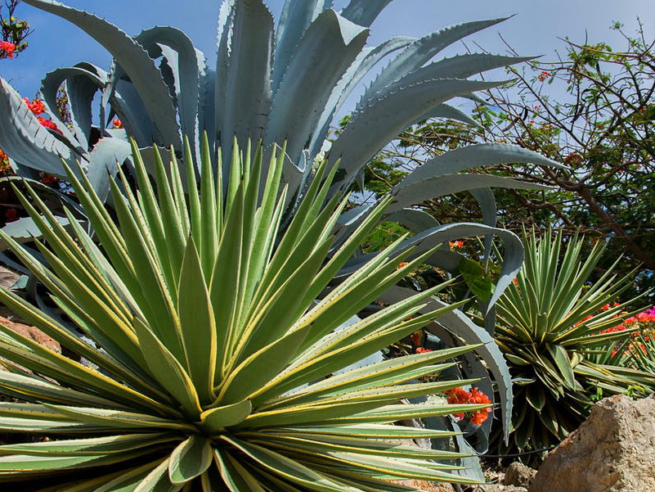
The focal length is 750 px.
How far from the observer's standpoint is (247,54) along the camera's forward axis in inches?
98.5

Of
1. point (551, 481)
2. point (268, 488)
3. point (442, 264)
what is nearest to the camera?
point (268, 488)

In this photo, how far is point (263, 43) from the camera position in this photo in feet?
8.09

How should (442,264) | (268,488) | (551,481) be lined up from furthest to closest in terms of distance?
(442,264), (551,481), (268,488)

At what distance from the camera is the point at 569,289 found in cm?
377

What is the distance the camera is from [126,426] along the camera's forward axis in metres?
1.56

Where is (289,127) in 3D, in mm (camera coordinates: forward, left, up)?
(2648, 126, 408)

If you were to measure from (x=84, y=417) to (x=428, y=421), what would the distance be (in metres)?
1.26

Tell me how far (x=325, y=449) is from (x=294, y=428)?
0.08 meters

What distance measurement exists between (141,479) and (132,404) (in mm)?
199

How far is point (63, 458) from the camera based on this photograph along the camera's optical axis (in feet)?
4.95

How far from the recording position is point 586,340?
373 cm

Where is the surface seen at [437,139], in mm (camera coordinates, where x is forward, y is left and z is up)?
(9100, -1337, 1300)

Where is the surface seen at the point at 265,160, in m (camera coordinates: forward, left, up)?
(2.58, 0.20, 0.29)

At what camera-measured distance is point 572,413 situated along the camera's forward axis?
348 centimetres

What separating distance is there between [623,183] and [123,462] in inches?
323

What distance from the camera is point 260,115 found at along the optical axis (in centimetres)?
260

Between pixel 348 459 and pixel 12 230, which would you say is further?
pixel 12 230

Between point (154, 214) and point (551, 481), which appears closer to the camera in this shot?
point (154, 214)

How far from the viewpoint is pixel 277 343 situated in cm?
145

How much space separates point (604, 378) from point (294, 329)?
97.8 inches

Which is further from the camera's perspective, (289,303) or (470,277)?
(470,277)

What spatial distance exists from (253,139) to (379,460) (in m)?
1.31
